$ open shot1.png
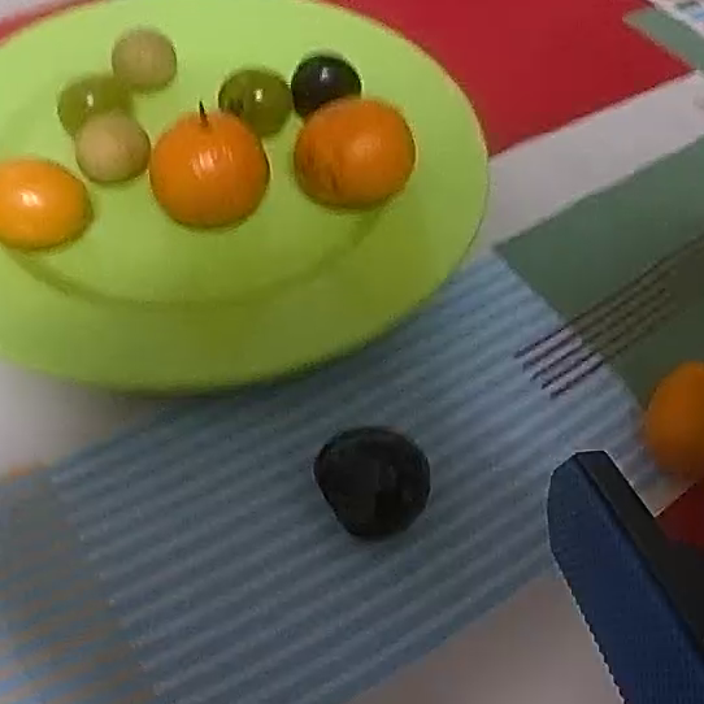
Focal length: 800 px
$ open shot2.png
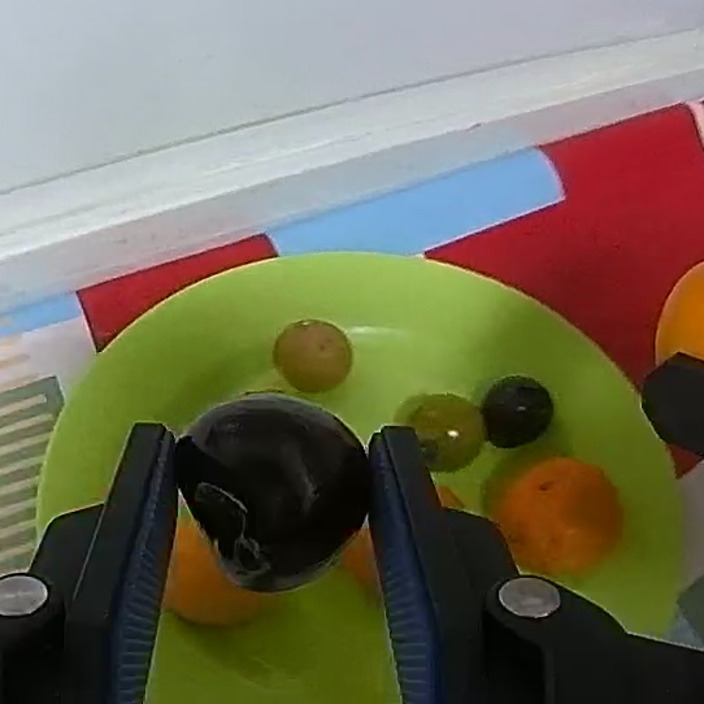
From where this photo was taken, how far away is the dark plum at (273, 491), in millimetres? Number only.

105

